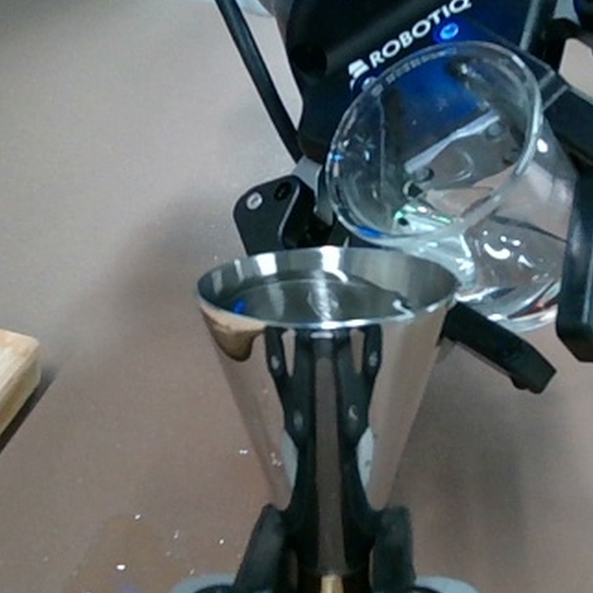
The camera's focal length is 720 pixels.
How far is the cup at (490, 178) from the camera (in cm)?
19.8
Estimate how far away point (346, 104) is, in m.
0.21
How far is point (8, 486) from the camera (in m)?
0.21
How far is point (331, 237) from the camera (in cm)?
21.7
